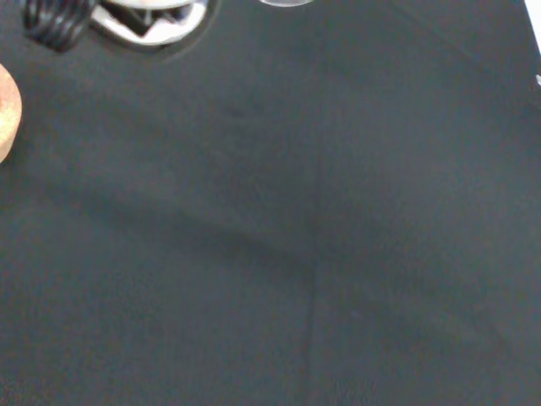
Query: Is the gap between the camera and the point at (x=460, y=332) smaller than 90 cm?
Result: Yep.
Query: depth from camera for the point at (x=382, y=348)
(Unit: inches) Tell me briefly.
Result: The distance between the lens and the point at (x=382, y=348) is 16.9 in.
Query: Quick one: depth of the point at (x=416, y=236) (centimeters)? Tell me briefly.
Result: The camera is separated from the point at (x=416, y=236) by 51.8 cm.
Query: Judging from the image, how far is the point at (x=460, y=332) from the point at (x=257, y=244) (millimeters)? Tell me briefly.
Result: The Euclidean distance from the point at (x=460, y=332) to the point at (x=257, y=244) measures 231 mm.
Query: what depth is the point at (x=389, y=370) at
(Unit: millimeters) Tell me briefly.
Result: The range from the camera to the point at (x=389, y=370) is 424 mm.
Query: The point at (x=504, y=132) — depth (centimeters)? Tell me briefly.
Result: The camera is separated from the point at (x=504, y=132) by 72.5 cm.
